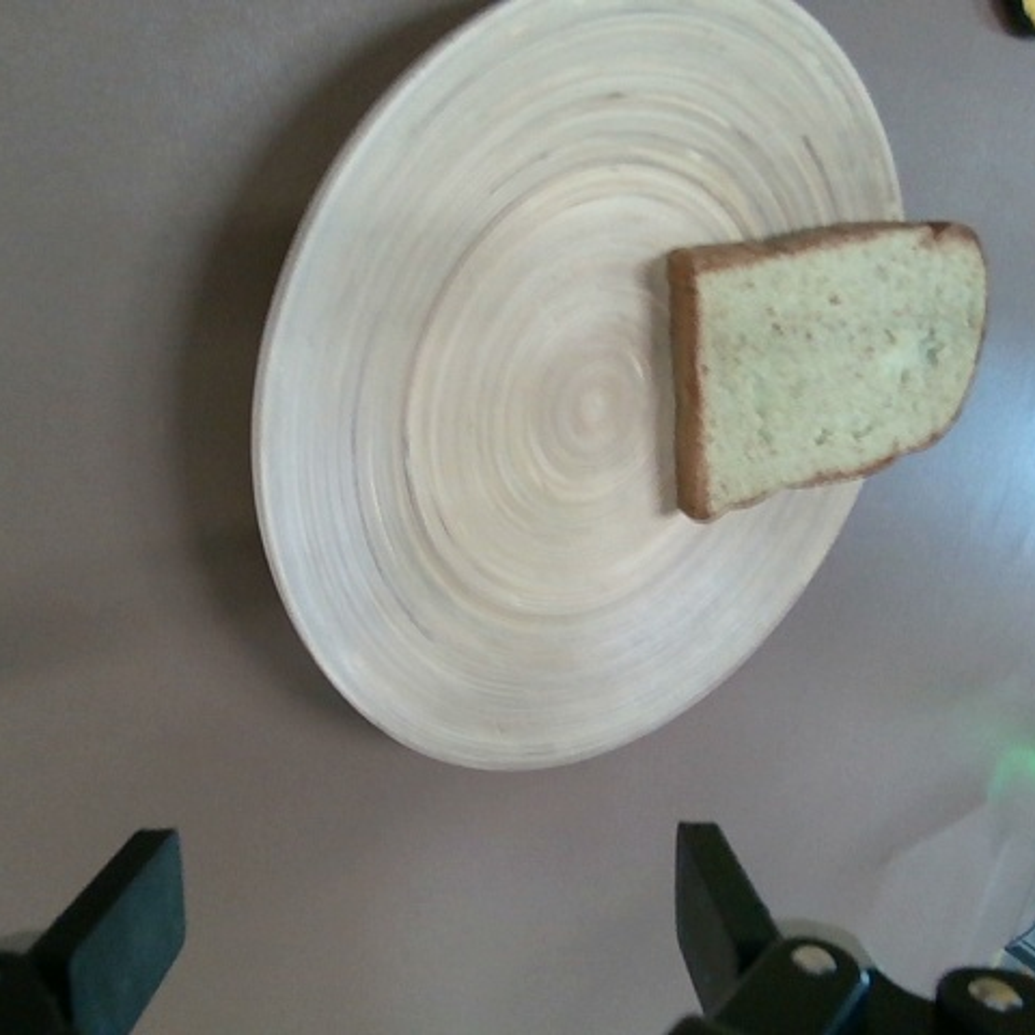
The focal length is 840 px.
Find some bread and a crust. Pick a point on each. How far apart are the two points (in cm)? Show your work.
Bread: at (826, 346), depth ≈ 34.9 cm
Crust: at (686, 264), depth ≈ 32.0 cm
Gap in the image plane ≈ 7.1 cm
Depth gap = 34.9 - 32.0 = 2.9 cm
Straight-line distance = √(gap in the image plane² + depth gap²) = √(7.1² + 2.9²) = 7.7 cm
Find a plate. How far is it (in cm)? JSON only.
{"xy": [494, 576], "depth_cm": 33.6}
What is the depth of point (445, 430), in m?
0.300
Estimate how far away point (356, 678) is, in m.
0.286
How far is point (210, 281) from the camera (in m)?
0.251
